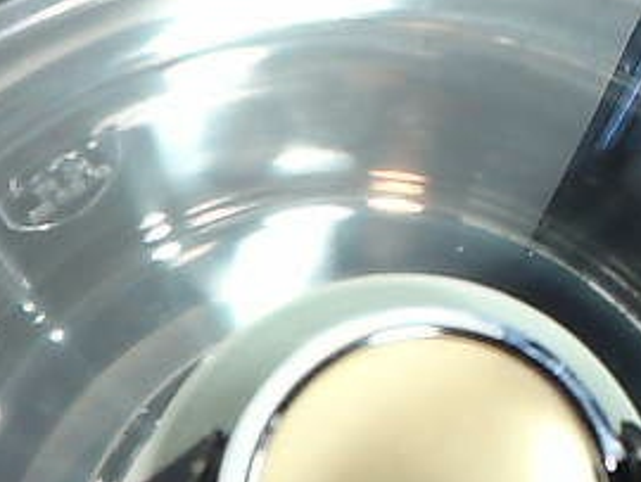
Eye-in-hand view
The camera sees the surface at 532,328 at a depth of 0.116m.
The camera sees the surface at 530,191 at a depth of 0.238m.
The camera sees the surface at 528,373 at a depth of 0.112m.
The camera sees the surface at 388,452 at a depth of 0.110m.
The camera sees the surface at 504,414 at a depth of 0.110m.
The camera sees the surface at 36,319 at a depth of 0.222m.
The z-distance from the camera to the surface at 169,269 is 0.233m.
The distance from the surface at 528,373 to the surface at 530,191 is 0.131m.
